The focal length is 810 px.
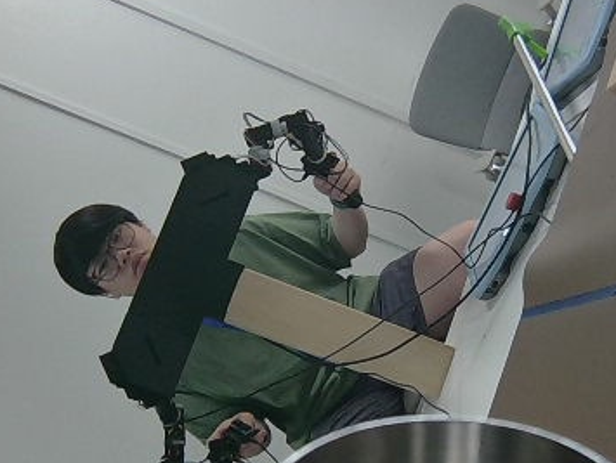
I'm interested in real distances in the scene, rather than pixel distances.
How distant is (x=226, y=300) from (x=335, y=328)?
0.189 metres

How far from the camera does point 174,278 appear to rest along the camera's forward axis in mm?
1352

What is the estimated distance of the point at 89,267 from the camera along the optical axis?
67.57 inches

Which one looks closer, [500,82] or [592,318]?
[592,318]

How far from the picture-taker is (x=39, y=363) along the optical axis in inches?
99.28

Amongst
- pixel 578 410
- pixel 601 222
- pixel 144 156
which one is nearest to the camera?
pixel 578 410

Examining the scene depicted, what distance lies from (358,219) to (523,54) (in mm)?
533

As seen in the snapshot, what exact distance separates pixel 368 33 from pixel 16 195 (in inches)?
50.97

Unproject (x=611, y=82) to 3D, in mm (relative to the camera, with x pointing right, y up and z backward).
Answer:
(279, 137, -738)

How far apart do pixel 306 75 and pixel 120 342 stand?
5.545 ft

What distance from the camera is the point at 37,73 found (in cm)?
273.7

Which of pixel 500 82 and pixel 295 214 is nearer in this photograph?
pixel 295 214

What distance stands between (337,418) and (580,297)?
3.496 feet

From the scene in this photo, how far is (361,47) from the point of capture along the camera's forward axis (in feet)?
9.446

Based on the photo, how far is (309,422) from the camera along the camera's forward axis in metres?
1.712

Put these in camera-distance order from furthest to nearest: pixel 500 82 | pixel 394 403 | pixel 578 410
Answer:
1. pixel 500 82
2. pixel 394 403
3. pixel 578 410

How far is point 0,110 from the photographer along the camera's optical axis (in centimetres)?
269.8

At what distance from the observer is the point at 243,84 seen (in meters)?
2.801

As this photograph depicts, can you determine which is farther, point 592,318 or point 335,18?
point 335,18

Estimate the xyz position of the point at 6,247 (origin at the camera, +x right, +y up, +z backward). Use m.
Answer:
(-0.935, -0.052, -2.596)

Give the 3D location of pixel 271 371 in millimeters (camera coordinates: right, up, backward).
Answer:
(-77, -296, -1691)

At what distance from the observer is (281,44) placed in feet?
9.340

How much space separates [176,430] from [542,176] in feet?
2.517
